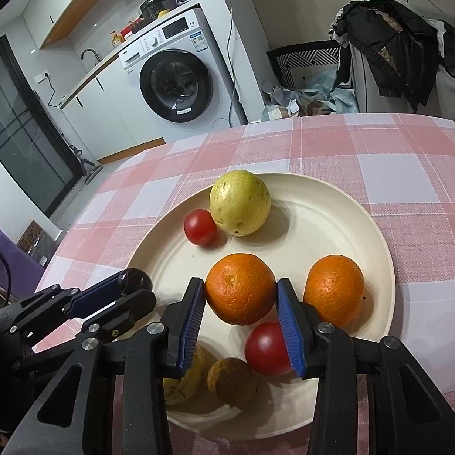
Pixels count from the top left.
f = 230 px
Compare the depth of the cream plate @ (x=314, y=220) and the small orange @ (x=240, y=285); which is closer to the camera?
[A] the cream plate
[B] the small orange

B

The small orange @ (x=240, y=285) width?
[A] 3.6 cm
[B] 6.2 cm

A

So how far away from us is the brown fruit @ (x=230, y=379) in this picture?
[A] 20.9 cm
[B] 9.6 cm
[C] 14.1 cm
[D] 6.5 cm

B

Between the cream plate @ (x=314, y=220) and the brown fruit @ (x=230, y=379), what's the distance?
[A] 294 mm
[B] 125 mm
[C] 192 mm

B

